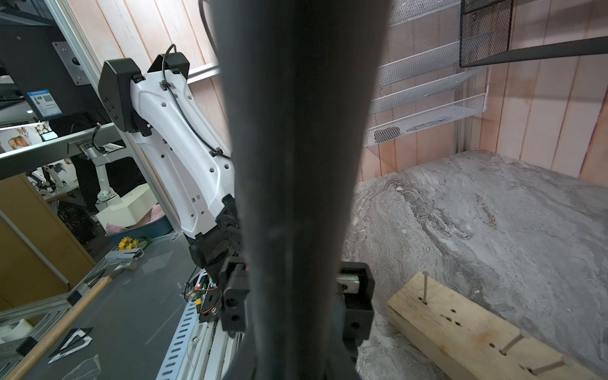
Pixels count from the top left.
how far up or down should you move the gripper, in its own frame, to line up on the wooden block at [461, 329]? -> down: 17.1 centimetres
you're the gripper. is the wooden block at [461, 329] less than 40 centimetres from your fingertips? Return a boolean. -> true
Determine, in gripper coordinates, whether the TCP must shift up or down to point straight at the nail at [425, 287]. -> down
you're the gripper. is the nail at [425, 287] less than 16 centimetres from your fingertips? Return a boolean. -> false
